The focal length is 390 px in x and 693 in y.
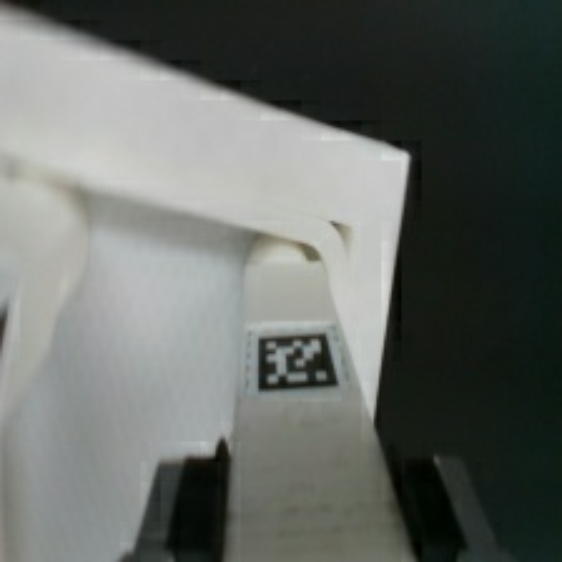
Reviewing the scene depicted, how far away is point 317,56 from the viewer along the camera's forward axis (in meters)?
0.18

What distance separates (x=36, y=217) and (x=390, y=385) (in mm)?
166

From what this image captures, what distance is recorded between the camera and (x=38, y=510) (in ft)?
0.64

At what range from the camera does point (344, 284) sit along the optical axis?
0.560 feet

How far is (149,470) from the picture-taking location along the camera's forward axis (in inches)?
7.90

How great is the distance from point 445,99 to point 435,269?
0.05 meters

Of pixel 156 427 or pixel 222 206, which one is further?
pixel 156 427

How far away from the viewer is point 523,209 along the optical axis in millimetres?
205

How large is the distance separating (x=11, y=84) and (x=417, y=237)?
0.580 ft

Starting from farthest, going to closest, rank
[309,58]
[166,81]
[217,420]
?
[217,420], [309,58], [166,81]

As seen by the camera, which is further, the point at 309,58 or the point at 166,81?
the point at 309,58

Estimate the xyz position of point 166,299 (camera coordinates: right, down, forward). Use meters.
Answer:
(-0.056, 0.006, 0.189)

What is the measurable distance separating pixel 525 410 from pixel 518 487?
2.8cm

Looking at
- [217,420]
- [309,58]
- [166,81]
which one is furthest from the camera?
[217,420]

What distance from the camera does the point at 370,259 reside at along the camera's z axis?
0.558 ft

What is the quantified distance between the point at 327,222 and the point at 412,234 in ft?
0.19

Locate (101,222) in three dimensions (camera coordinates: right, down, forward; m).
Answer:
(-0.083, -0.014, 0.179)

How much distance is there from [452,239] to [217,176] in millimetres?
122

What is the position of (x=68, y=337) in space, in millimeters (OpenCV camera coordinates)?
(-101, 16, 186)

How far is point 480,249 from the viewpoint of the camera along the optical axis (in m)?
0.21

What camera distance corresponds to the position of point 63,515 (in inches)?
7.82

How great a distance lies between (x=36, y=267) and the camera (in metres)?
0.13
